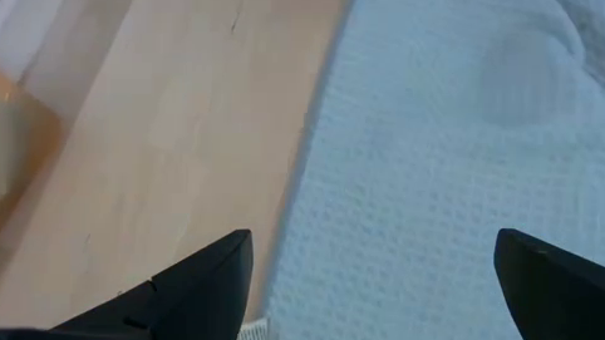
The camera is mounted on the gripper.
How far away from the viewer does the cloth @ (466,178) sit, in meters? The cloth @ (466,178) sits about 0.218 m away.
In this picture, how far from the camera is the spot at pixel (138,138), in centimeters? I'd say 25.0 cm.
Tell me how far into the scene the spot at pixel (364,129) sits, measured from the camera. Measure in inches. Close to 9.2 in.
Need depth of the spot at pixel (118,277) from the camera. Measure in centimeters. I'd estimate 22.8 cm.
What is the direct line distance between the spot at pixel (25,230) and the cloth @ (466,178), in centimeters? Around 25.2 cm.
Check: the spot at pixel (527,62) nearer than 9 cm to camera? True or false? false
